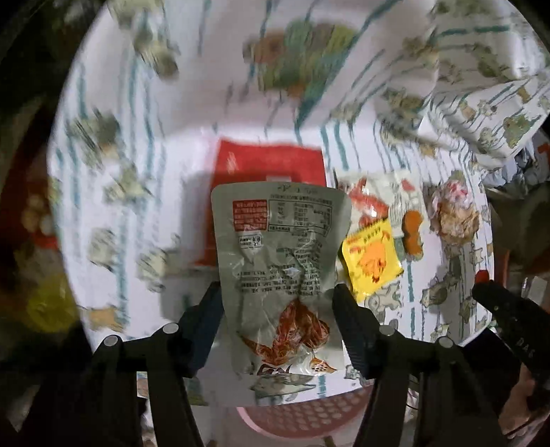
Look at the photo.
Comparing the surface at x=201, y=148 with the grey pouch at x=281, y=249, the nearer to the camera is the grey pouch at x=281, y=249.
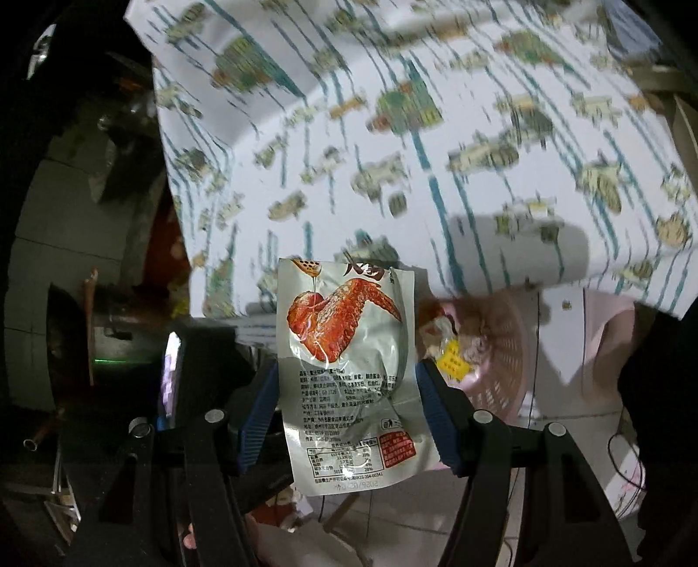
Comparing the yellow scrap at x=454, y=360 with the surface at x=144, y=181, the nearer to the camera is the yellow scrap at x=454, y=360.
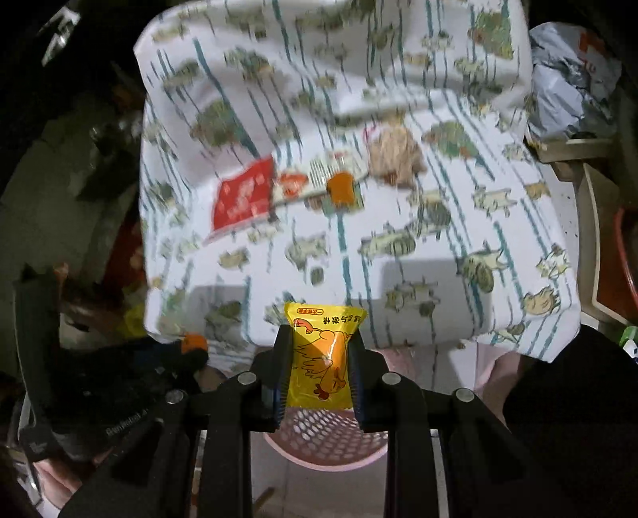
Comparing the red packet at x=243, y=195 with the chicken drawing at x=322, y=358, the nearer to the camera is the chicken drawing.
